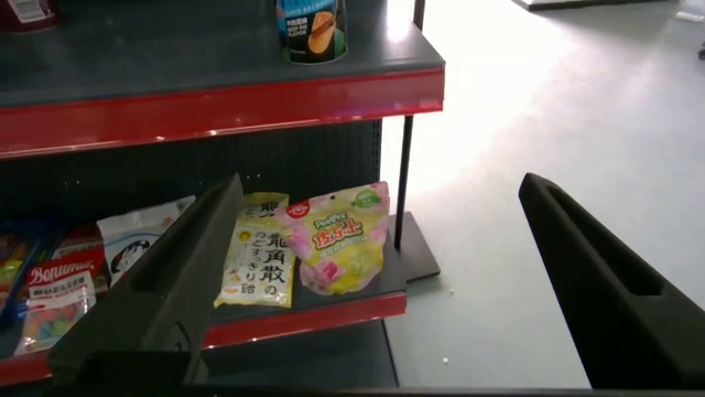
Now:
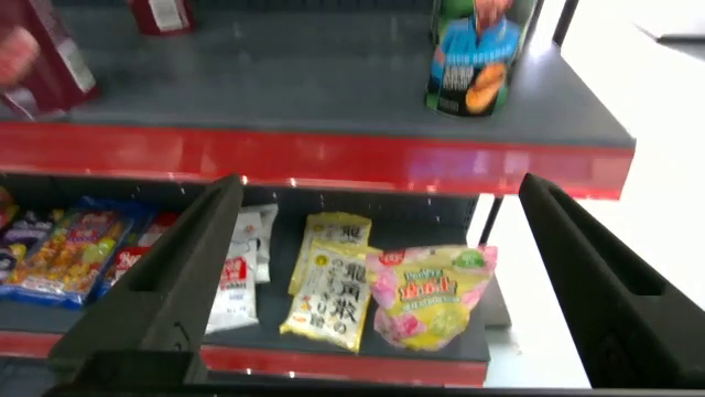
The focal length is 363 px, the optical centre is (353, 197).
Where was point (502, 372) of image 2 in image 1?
[438, 312]
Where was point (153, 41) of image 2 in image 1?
[18, 37]
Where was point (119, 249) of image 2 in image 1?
[29, 268]
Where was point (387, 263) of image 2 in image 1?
[295, 215]
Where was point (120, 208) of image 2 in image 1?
[22, 229]
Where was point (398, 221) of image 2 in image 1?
[313, 190]
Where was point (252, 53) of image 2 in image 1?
[126, 37]
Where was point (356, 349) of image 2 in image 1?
[289, 305]
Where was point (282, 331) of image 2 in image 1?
[216, 304]
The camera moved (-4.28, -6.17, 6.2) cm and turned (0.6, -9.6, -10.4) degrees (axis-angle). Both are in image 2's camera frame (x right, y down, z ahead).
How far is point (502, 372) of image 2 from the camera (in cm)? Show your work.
Same point in image 1: (438, 312)
Lens distortion: small
With the camera's turn undone = (438, 312) rotated by (-0.6, 9.6, 10.4) degrees = (481, 342)
Disparity in y = 342 - 372 = -30 px
Pixels from centre = 342 - 197 = 145 px
Depth = (focal length × move down - pixels from centre × move ahead) / disparity = (363 × (-6.17) - 145 × 6.2) / (-30) = (-2239.71 - 899) / (-30) = -3138.71 / (-30) = 104.6 cm
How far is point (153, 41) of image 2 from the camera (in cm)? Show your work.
Same point in image 1: (18, 37)
Lens distortion: small
With the camera's turn undone = (18, 37) rotated by (-0.6, 9.6, 10.4) degrees = (146, 14)
Disparity in y = 14 - 41 = -27 px
Pixels from centre = 14 - 197 = -183 px
Depth = (focal length × move down - pixels from centre × move ahead) / disparity = (363 × (-6.17) - (-183) × 6.2) / (-27) = (-2239.71 - (-1134.6)) / (-27) = -1105.11 / (-27) = 40.9 cm
